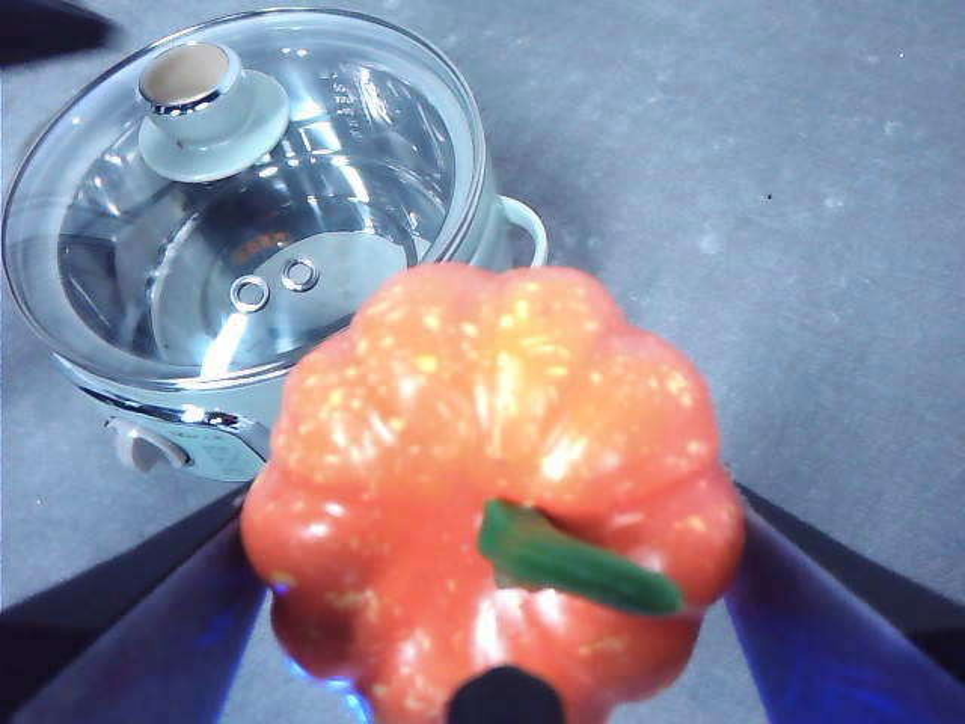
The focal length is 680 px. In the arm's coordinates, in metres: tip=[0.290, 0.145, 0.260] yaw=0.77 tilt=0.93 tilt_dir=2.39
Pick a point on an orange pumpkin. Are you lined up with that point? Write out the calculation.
Orange pumpkin: pixel (498, 406)
Spot straight below the gripper: (493, 491)
Error right in the image ≈ 0.003 m
Error up in the image ≈ -0.004 m
Image right, in the arm's axes = (cos(yaw), sin(yaw)) = (cos(0.77), sin(0.77)) = (0.718, 0.696)
Image up, in the arm's axes = (-sin(yaw), cos(yaw)) = (-0.696, 0.718)
Move = error right × image right + error up × image up = 0.003 × (0.718, 0.696) + (-0.004) × (-0.696, 0.718) = (0.005, -0.001) m
Target = tip + move = (0.290, 0.145) + (0.005, -0.001) = (0.295, 0.144) m
Distance to move = √(0.005² + (-0.001)²) = 0.005 m
Lined up (within 0.02 m)? 0.005 < 0.02, so yes
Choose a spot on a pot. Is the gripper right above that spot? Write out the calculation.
Pot: pixel (166, 432)
Spot straight below the gripper: (493, 491)
Error right in the image ≈ -0.158 m
Error up in the image ≈ 0.088 m
Image right, in the arm's axes = (cos(yaw), sin(yaw)) = (cos(0.77), sin(0.77)) = (0.718, 0.696)
Image up, in the arm's axes = (-sin(yaw), cos(yaw)) = (-0.696, 0.718)
Move = error right × image right + error up × image up = -0.158 × (0.718, 0.696) + 0.088 × (-0.696, 0.718) = (-0.175, -0.047) m
Target = tip + move = (0.290, 0.145) + (-0.175, -0.047) = (0.115, 0.098) m
Distance to move = √((-0.175)² + (-0.047)²) = 0.181 m
Lined up (within 0.02 m)? 0.181 ≥ 0.02, so no
